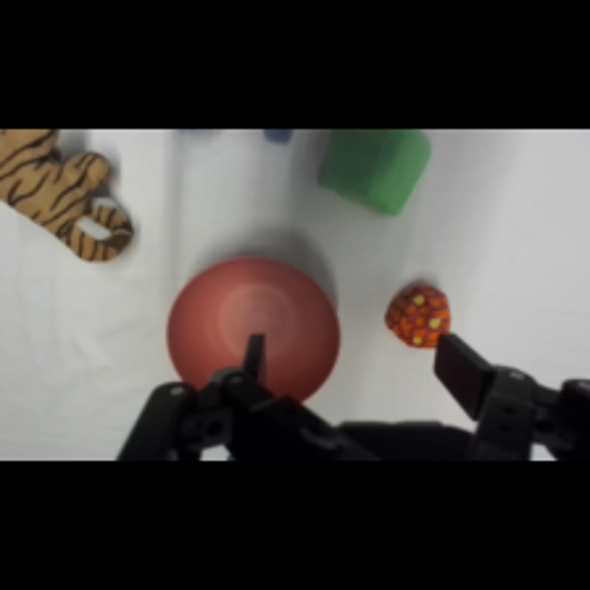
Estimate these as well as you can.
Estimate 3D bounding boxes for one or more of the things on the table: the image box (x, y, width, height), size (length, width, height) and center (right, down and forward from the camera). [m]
1. orange spotted ball: [387, 284, 63, 64]; [0.063, 0.054, 0.057]; [0.134, 0.020, 0.351] m

